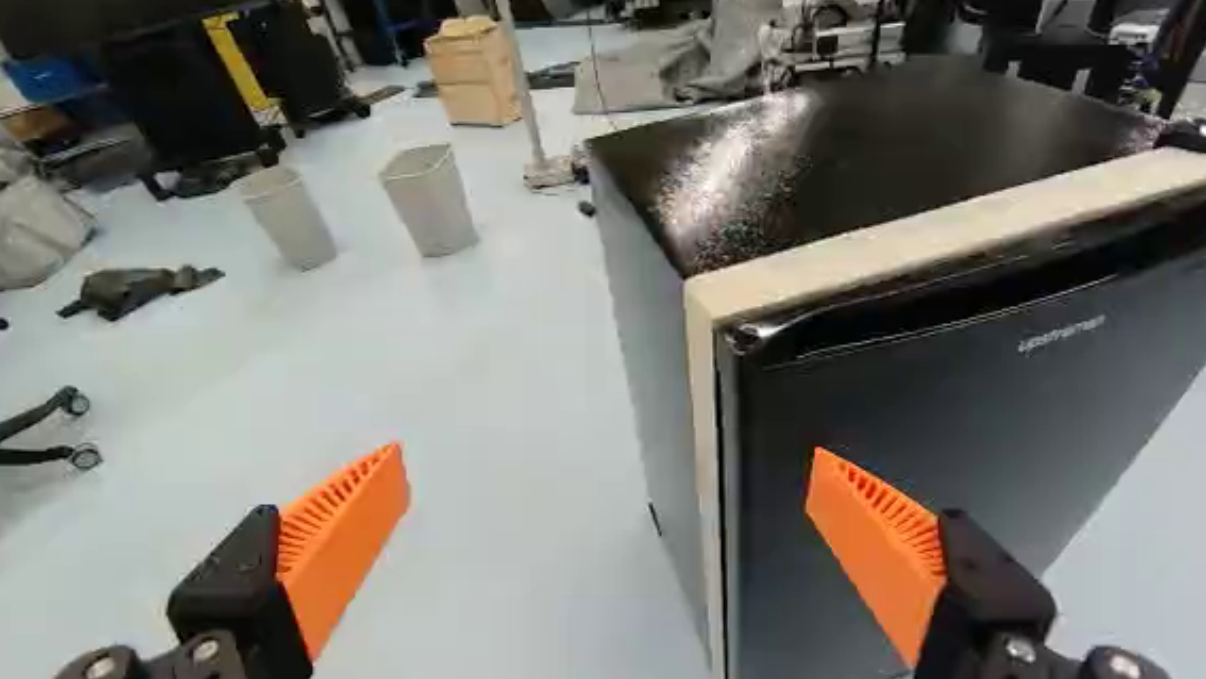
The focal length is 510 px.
Operator: what depth is the cardboard box at pixel (469, 54) at
Robot: Roughly 3.15 metres.
Operator: How far away from the viewer does the black fridge sit?
Robot: Maybe 0.32 metres.
Operator: Before the grasp: does the cardboard box at pixel (469, 54) fit within a 0.7 metres grip aperture?
Robot: yes
